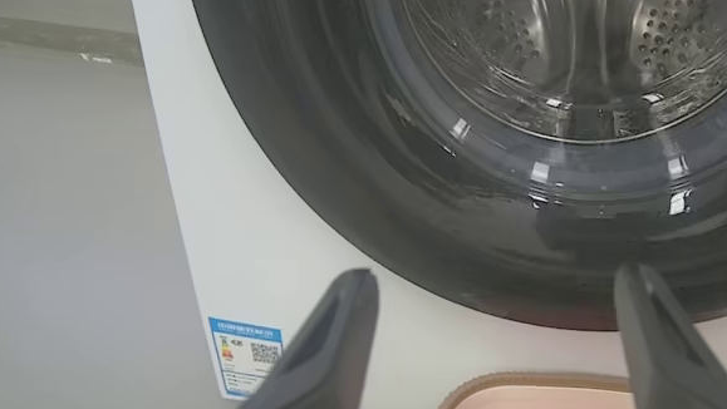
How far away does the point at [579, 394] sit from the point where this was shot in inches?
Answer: 19.7 inches
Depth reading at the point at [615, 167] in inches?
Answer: 16.4 inches
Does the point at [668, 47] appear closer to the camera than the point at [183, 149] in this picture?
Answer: yes
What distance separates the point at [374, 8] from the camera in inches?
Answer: 15.6 inches
